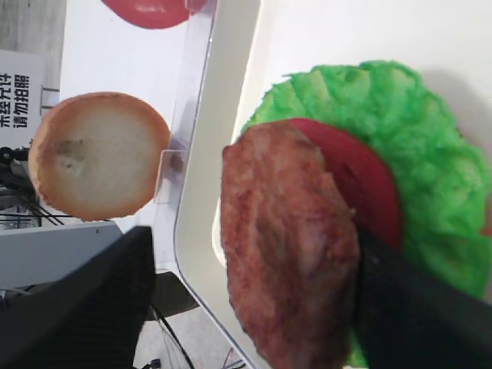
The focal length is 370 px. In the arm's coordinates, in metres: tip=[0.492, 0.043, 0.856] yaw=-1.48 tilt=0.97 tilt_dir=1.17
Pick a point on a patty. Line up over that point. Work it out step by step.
Patty: pixel (289, 246)
Where the gripper would land: (246, 249)
Gap right in the picture ≈ 0.022 m
Gap up in the picture ≈ 0.004 m
Picture right, in the arm's axes = (cos(yaw), sin(yaw)) = (cos(-1.48), sin(-1.48)) = (0.091, -0.996)
Picture up, in the arm's axes = (-sin(yaw), cos(yaw)) = (0.996, 0.091)
Move = gap right × picture right + gap up × picture up = 0.022 × (0.091, -0.996) + 0.004 × (0.996, 0.091) = (0.006, -0.022) m
New position = tip + move = (0.492, 0.043) + (0.006, -0.022) = (0.498, 0.021) m
Length of the move = √(0.006² + (-0.022)²) = 0.023 m
Lined up before the move (within 0.02 m)? 0.023 ≥ 0.02, so no
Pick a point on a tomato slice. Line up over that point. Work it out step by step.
Tomato slice: pixel (369, 192)
Where the gripper would land: (246, 249)
Gap right in the picture ≈ 0.025 m
Gap up in the picture ≈ 0.019 m
Picture right, in the arm's axes = (cos(yaw), sin(yaw)) = (cos(-1.48), sin(-1.48)) = (0.091, -0.996)
Picture up, in the arm's axes = (-sin(yaw), cos(yaw)) = (0.996, 0.091)
Move = gap right × picture right + gap up × picture up = 0.025 × (0.091, -0.996) + 0.019 × (0.996, 0.091) = (0.021, -0.023) m
New position = tip + move = (0.492, 0.043) + (0.021, -0.023) = (0.513, 0.020) m
Length of the move = √(0.021² + (-0.023)²) = 0.031 m
Lined up before the move (within 0.02 m)? 0.031 ≥ 0.02, so no
